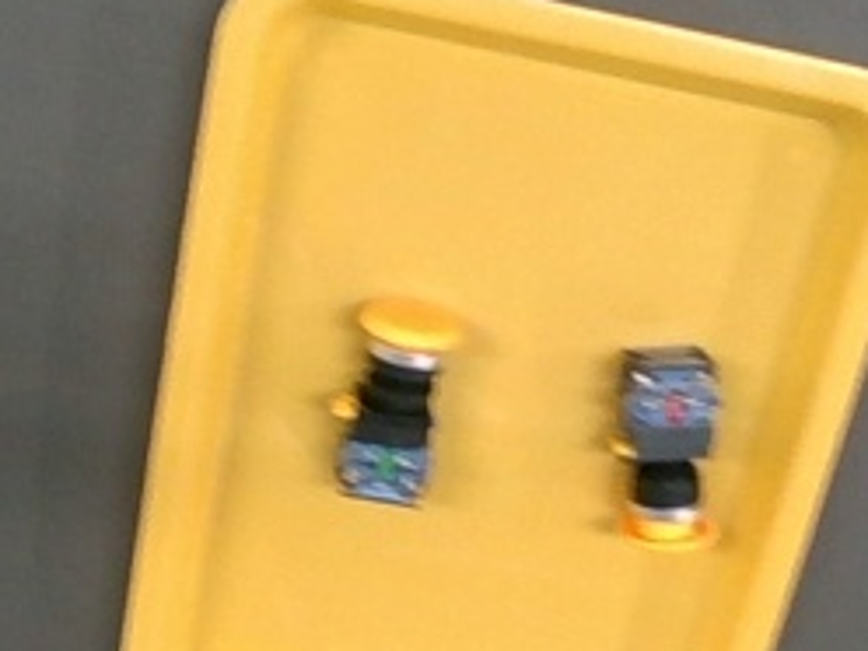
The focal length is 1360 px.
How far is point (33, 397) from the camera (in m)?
0.559
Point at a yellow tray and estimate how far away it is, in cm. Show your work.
Location: (600, 183)
Endpoints: (171, 334), (828, 473)
Size in pixels = √((828 - 171)² + (473 - 334)²) = 672 px
Real size ≈ 26.6 cm
Depth = focal length × real size / size in pixels = 1360 × 26.6 / 672 = 53.8 cm
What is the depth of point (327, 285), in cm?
54.3
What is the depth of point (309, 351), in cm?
55.2
